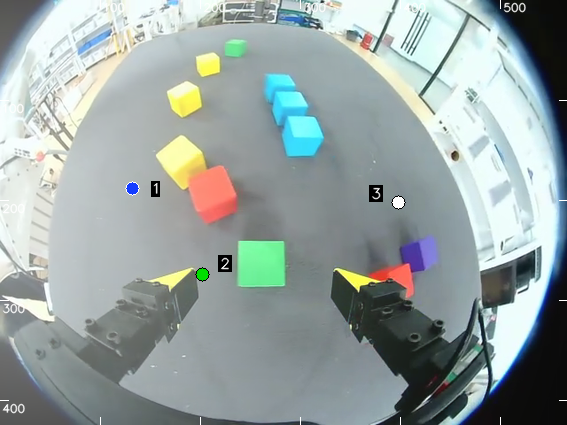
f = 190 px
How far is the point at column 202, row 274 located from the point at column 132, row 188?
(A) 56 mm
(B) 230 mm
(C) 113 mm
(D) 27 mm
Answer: C
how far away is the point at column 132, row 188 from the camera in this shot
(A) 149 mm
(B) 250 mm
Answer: A
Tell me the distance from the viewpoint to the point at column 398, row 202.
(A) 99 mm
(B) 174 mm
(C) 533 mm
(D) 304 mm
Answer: B
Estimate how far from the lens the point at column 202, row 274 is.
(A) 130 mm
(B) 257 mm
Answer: A
